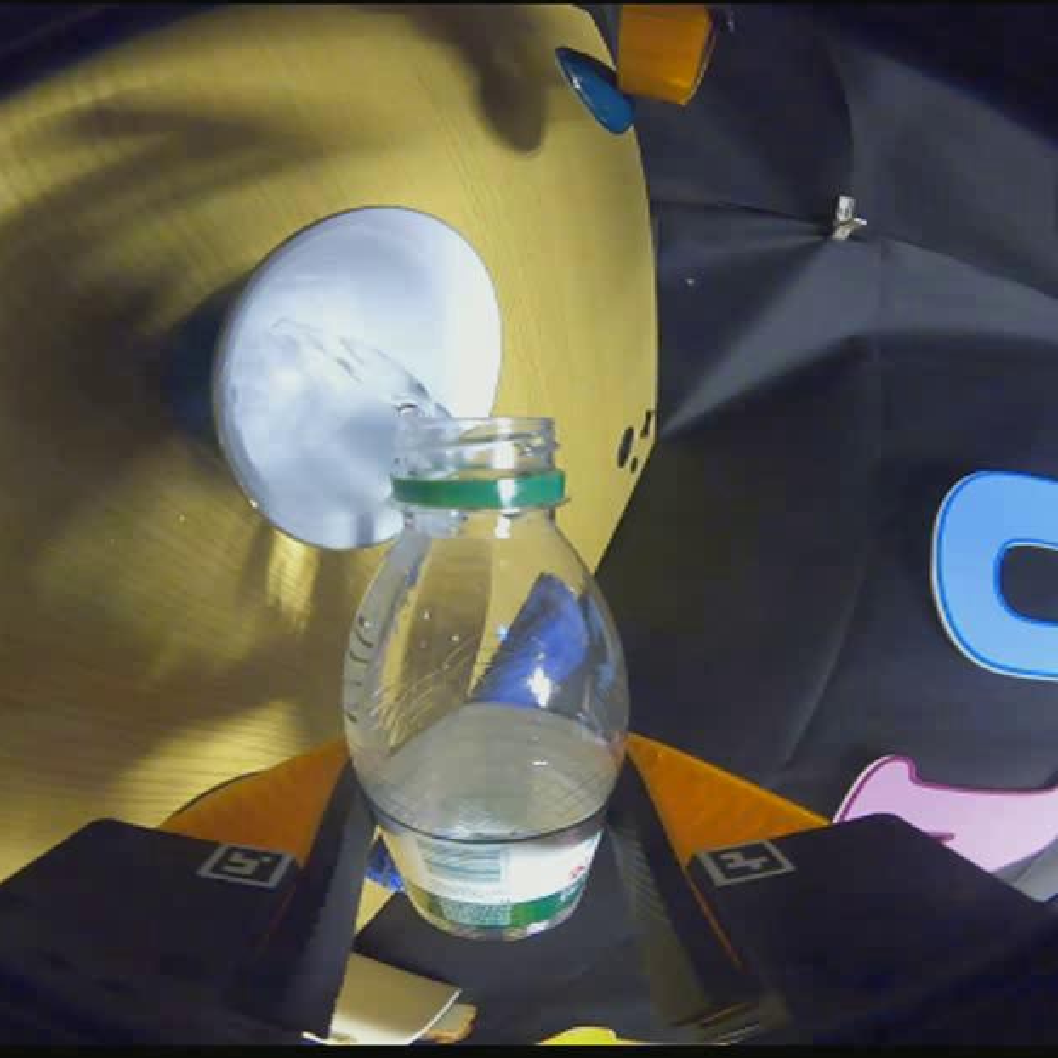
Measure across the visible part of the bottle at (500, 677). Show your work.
True span ≈ 5.6 cm
Opposite edges: (346, 669), (624, 685)
Span in pixels = √((624 - 346)² + (685 - 669)²) = 278 px
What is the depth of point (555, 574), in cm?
10.2
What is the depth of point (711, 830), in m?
0.088
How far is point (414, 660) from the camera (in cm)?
10.1
